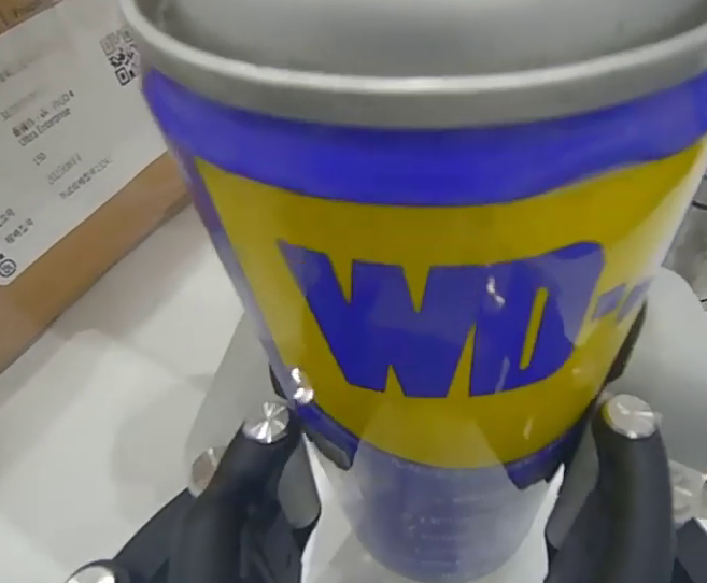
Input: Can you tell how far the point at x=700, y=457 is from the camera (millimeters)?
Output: Around 79 mm.
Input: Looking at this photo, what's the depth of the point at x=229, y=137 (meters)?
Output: 0.047 m from the camera.
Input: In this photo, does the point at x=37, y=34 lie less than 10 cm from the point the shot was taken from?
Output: No
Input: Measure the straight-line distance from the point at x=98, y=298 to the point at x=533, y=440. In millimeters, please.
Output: Looks like 224 mm.
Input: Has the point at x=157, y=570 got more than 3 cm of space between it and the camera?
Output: Yes
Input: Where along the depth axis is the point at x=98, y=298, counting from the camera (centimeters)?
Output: It's about 24.8 cm away.
